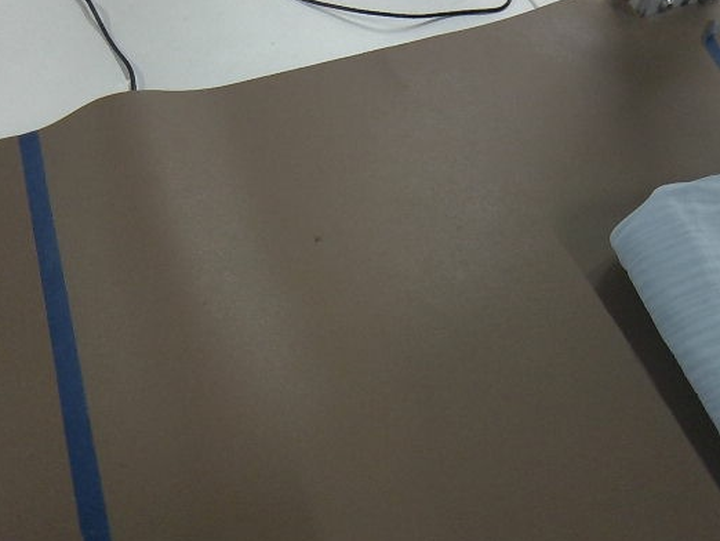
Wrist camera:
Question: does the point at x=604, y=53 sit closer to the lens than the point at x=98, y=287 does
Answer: no

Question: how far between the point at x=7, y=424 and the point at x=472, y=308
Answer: 20.2 centimetres

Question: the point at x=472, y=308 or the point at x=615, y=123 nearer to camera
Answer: the point at x=472, y=308

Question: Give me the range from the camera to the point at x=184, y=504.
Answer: 25.1 centimetres

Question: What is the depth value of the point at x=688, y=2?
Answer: 40.8 centimetres

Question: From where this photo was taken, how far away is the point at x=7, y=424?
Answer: 26.6 centimetres

